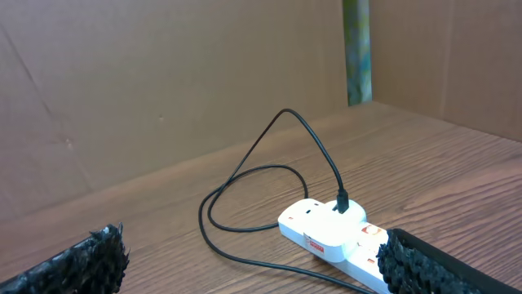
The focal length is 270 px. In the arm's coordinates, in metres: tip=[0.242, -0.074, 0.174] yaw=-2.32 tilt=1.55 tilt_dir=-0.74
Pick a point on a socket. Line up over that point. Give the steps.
Socket: at (325, 233)
Going straight down, the gripper lands: below the image
Offset right in the image ≈ 0.041 m
Offset up in the image ≈ 0.134 m
Image right, in the arm's axes = (cos(yaw), sin(yaw)) = (cos(-2.32), sin(-2.32)) = (-0.681, -0.732)
Image up, in the arm's axes = (-sin(yaw), cos(yaw)) = (0.732, -0.681)
Move = offset right · image right + offset up · image up = 0.041 · (-0.681, -0.732) + 0.134 · (0.732, -0.681) = (0.070, -0.121) m
Target = tip + move = (0.242, -0.074) + (0.070, -0.121) = (0.312, -0.195) m
Distance to move = √(0.070² + (-0.121)²) = 0.140 m
Lined up to begin with (within 0.02 m)? 0.140 ≥ 0.02, so no
